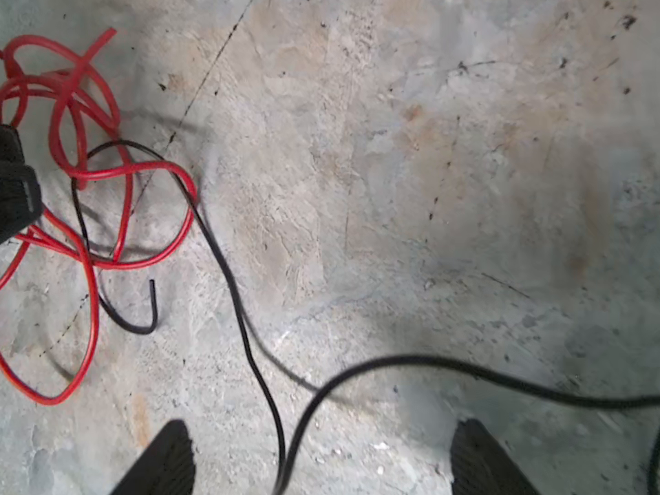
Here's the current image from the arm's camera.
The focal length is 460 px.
Between point (x=269, y=286) and point (x=140, y=428), the object deeper in the scene is point (x=140, y=428).
Between point (x=213, y=55) and point (x=596, y=289), the object deeper in the scene is point (x=213, y=55).
Relative to the camera, point (x=270, y=352) sits at a depth of 156 millimetres.
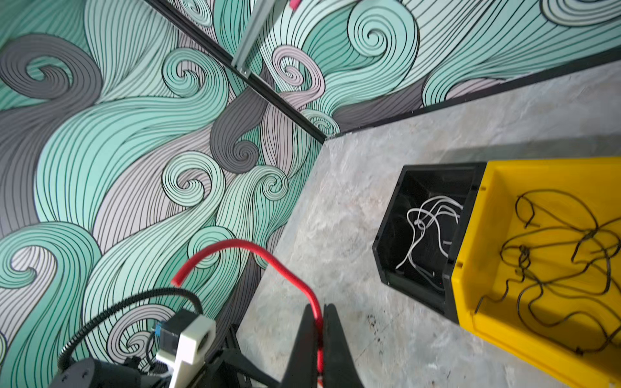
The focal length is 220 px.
Between point (x=476, y=259) and point (x=246, y=334), the object deeper in the scene is point (x=246, y=334).
Between point (x=236, y=231) and point (x=418, y=223), the object deeper in the scene is point (x=236, y=231).
Relative to the camera, point (x=353, y=354) sits at a depth of 371 millimetres.
